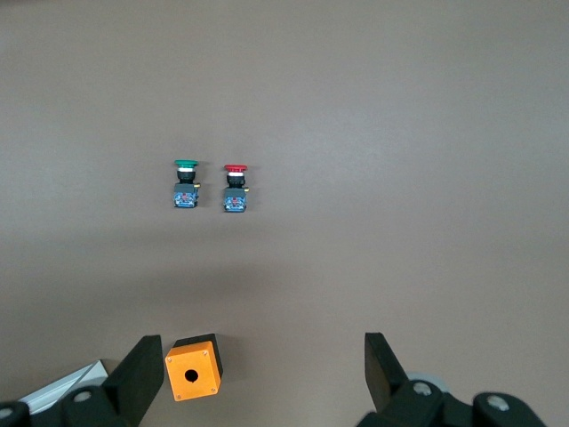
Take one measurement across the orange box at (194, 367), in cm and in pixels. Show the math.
Physical size ≈ 9.8 cm
Endpoints: (188, 338), (200, 396)
Size in the image = √((200 − 188)² + (396 − 338)²) = 59 px
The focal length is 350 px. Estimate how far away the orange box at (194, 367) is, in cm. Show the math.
Distance from the camera = focal length × physical size ÷ size in the image = 350 × 9.8 ÷ 59 = 58.1 cm
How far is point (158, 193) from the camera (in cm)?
59.4
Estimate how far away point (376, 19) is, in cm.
56.9
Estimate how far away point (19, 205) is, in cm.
59.0
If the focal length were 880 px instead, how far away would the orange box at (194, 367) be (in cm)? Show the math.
Distance from the camera = focal length × physical size ÷ size in the image = 880 × 9.8 ÷ 59 = 146.2 cm
